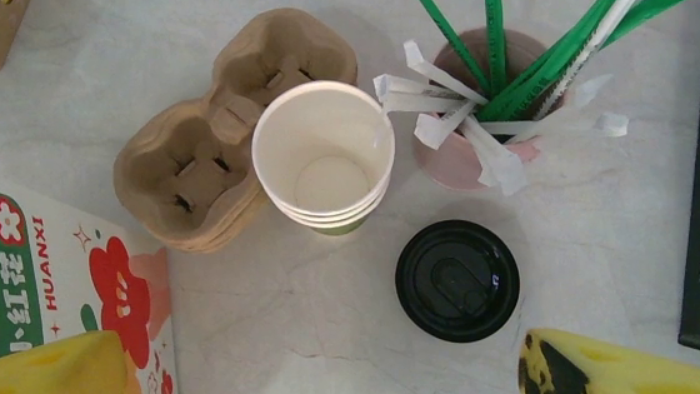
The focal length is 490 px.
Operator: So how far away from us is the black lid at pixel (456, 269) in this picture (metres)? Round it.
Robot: 0.39
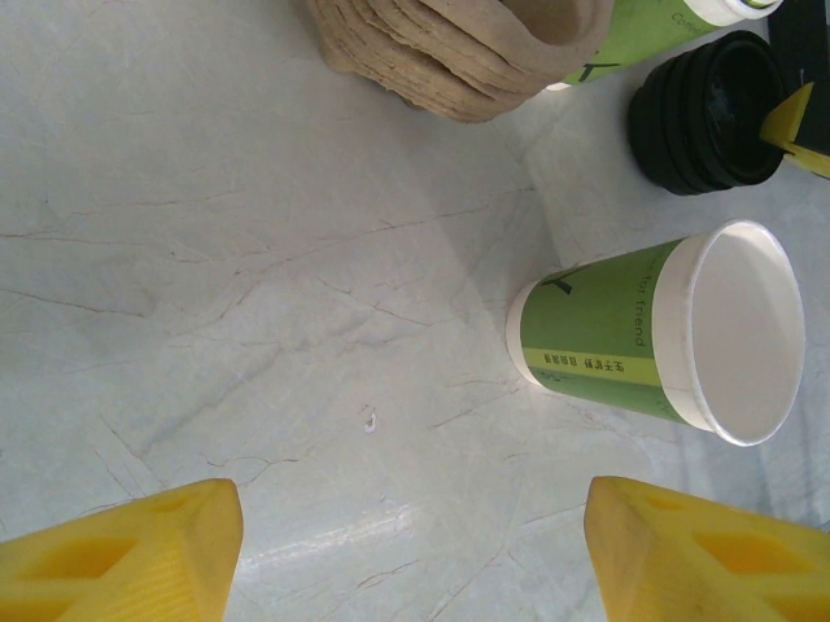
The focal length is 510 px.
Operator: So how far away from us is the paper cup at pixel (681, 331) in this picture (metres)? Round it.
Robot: 0.18
